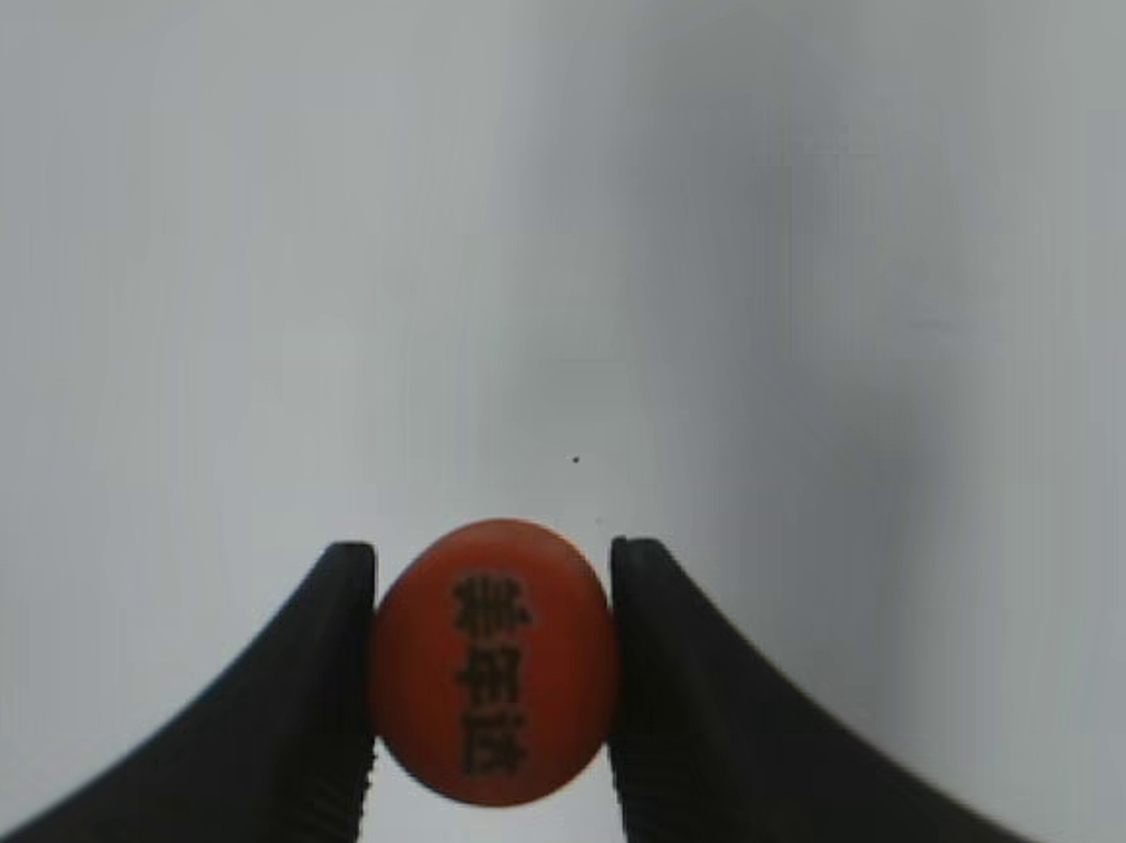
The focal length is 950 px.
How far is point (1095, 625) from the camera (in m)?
0.220
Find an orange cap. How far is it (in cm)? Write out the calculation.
Position in the image: (494, 662)
Opposite edges: (493, 520), (493, 806)
Size in pixels = 806 - 520 = 286 px
Actual size ≈ 3.0 cm
Distance from the camera = focal length · actual size / size in pixels = 950 · 3.0 / 286 = 10.0 cm
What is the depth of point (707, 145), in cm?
23.1
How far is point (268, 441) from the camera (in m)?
0.240
